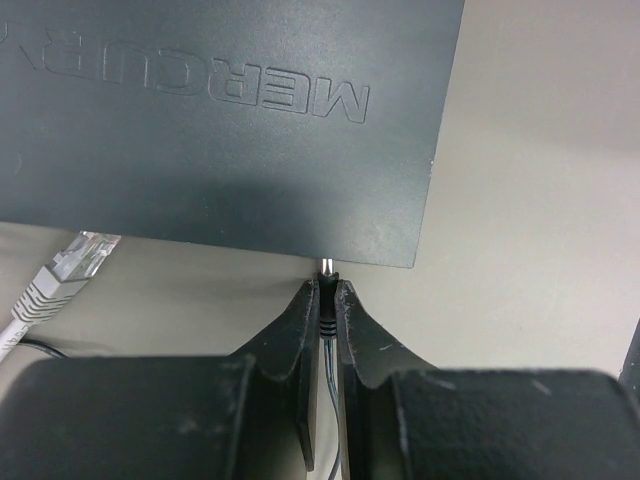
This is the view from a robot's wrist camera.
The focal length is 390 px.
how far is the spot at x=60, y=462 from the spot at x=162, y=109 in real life About 10.2cm
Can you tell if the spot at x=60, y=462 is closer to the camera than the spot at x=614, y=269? Yes
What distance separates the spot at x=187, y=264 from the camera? About 14.7cm
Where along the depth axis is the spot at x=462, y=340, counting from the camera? About 16.8cm
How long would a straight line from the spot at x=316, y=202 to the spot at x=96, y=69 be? About 7.2cm
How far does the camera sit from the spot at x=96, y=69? About 10.7cm
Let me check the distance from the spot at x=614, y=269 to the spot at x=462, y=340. About 7.5cm
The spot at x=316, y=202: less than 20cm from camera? Yes
